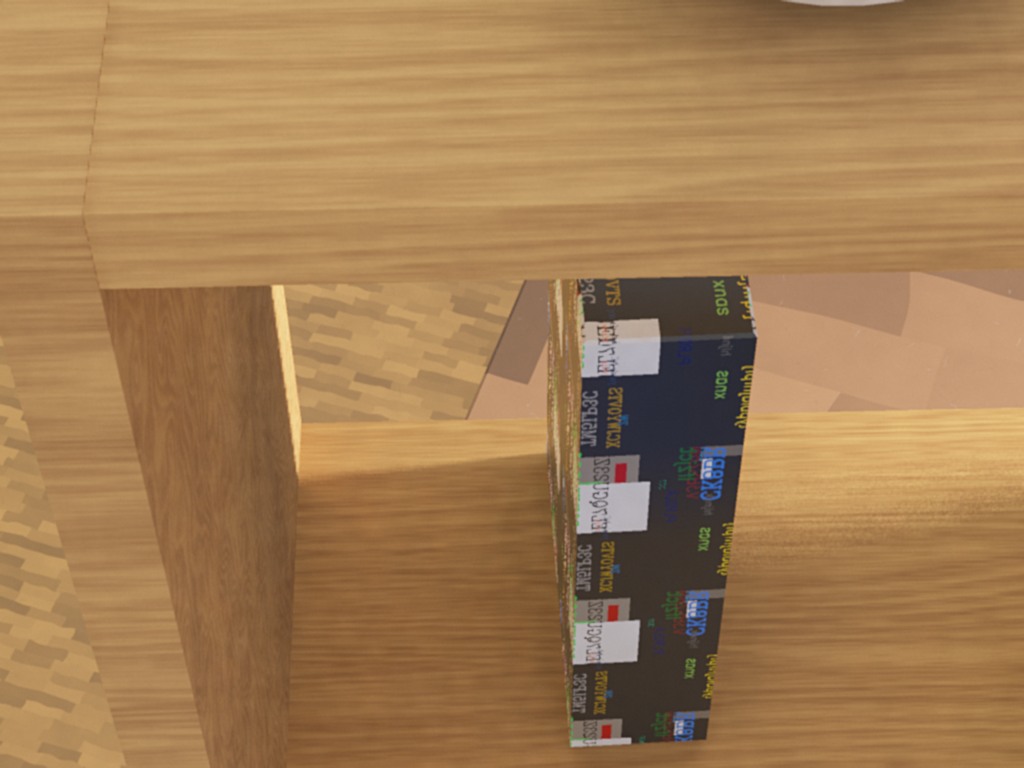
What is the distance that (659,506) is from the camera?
0.540 metres

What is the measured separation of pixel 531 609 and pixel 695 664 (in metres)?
0.075

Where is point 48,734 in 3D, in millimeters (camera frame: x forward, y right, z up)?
(2058, -423, -320)

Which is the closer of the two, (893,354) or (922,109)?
(922,109)

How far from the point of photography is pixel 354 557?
26.43 inches

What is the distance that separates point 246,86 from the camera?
346 mm

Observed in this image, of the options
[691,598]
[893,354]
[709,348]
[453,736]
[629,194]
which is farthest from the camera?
[893,354]

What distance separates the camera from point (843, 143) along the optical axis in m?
0.338

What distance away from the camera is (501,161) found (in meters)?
0.336

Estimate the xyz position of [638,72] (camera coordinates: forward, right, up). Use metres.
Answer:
(0.348, 0.020, 0.048)

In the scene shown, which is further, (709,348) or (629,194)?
(709,348)

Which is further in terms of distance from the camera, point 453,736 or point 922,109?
point 453,736

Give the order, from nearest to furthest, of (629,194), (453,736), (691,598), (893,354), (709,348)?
(629,194)
(709,348)
(691,598)
(453,736)
(893,354)

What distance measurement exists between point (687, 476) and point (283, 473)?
0.498 feet

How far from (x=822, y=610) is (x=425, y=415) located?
1631 millimetres

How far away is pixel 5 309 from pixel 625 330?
178mm

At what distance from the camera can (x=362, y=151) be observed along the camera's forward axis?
13.30 inches

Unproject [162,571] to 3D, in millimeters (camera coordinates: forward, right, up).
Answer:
(405, -63, -34)

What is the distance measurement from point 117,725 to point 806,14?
20.0cm

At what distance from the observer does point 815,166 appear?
33.5cm

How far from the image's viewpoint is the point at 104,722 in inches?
81.32

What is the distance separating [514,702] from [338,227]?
328 millimetres

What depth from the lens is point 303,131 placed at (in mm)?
340
